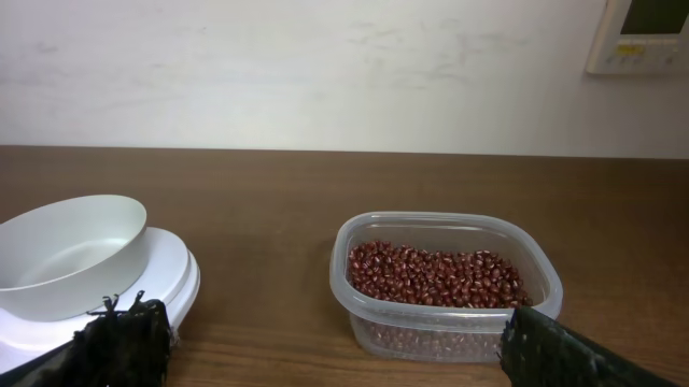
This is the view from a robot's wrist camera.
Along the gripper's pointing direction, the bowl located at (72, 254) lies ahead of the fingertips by 191 mm.
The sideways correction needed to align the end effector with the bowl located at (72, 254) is 247 mm to the left.
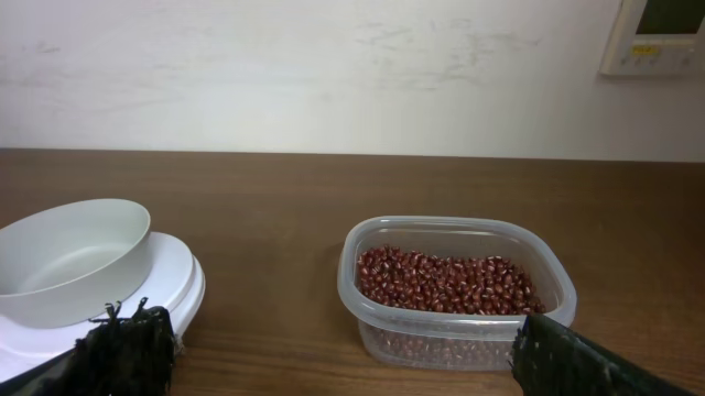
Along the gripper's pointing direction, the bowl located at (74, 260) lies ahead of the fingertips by 191 mm.
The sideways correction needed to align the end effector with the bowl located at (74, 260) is 247 mm to the left.
